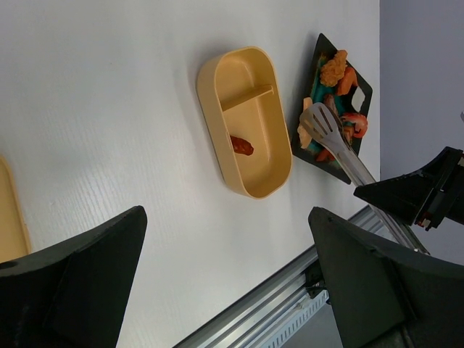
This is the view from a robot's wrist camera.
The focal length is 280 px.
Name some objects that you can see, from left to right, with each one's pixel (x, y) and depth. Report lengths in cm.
1. fried chicken piece: [241, 146], 37.4 cm
2. black square plate: [324, 51], 47.1 cm
3. fried chicken piece: [332, 72], 46.0 cm
4. orange shrimp: [360, 122], 55.3 cm

